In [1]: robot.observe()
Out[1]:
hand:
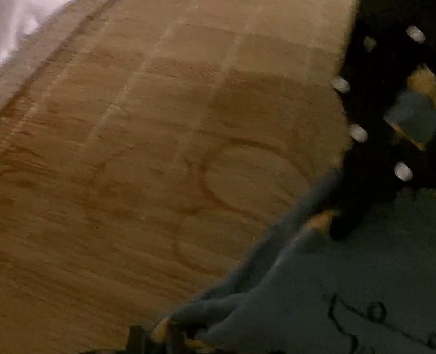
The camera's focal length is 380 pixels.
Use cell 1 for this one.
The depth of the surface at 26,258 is 6.6 inches.
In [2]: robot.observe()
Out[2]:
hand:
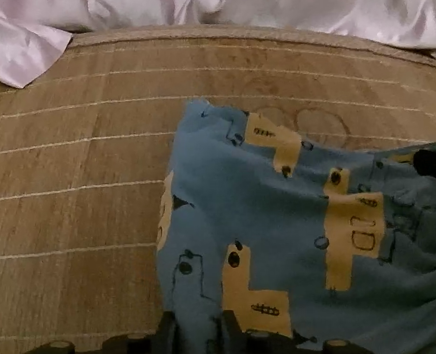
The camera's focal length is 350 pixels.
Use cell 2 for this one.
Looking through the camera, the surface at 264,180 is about 7.8 inches away.
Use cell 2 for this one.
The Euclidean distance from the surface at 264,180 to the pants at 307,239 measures 1.6 inches.
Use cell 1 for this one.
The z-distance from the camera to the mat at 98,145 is 8.5 inches.
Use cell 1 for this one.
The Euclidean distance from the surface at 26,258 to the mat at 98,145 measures 3.2 inches.
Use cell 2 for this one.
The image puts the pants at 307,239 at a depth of 7.3 inches.
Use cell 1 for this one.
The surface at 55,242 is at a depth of 6.8 inches.
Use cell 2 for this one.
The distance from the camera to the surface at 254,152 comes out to 8.8 inches.
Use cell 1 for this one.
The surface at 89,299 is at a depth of 6.2 inches.
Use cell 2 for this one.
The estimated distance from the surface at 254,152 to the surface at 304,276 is 3.4 inches.
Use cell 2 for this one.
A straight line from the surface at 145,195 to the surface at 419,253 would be 7.5 inches long.
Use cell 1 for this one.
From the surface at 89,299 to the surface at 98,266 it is 0.7 inches.
